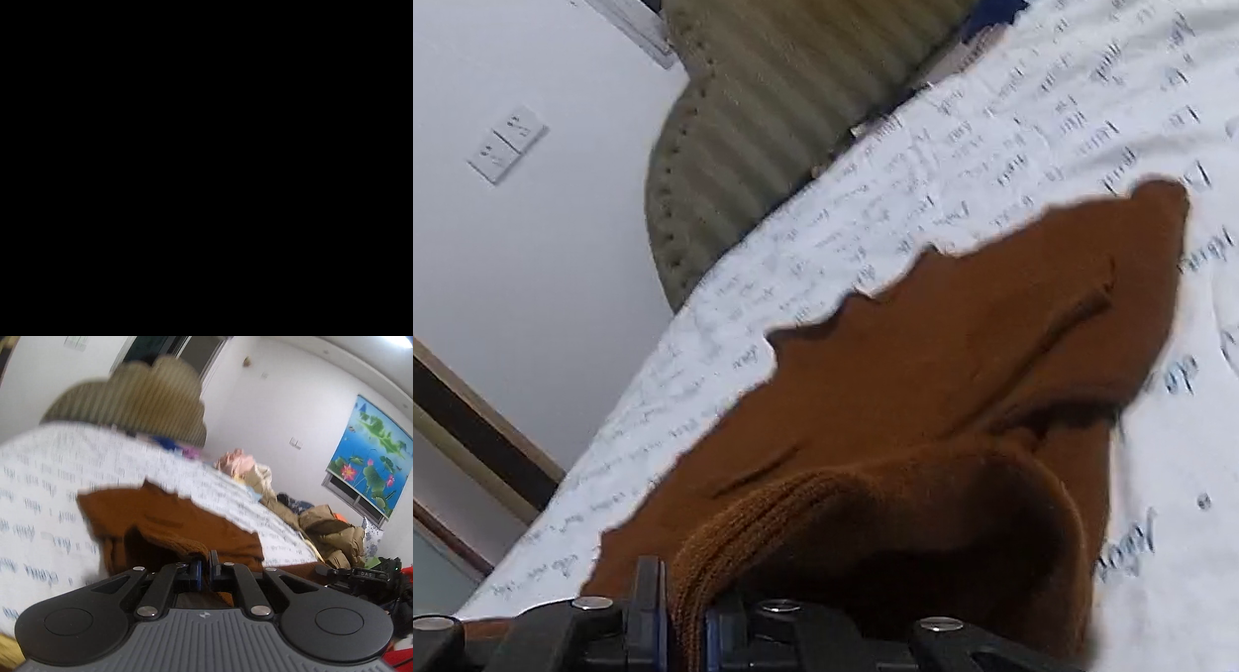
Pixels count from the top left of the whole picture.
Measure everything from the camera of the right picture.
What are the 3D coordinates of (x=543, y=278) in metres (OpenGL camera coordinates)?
(-0.610, 0.133, -1.524)

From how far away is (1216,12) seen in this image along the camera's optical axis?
0.43 metres

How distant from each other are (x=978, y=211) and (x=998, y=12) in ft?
2.94

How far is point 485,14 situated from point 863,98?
2.868 ft

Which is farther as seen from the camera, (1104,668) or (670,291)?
(670,291)

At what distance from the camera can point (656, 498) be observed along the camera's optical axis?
58.5cm

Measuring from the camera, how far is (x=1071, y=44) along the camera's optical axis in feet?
2.18

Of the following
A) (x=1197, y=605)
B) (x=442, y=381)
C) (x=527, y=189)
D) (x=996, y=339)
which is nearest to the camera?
(x=1197, y=605)

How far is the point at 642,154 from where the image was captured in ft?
5.10

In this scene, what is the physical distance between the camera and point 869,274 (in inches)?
25.42

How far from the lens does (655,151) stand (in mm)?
1523

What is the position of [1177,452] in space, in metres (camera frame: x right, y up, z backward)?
(0.129, -0.038, -0.243)

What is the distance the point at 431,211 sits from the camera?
143.9cm

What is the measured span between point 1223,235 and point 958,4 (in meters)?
1.56

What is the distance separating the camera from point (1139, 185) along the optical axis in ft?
1.25

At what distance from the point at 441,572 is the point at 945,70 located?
1.50 meters

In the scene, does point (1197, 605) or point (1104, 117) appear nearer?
point (1197, 605)
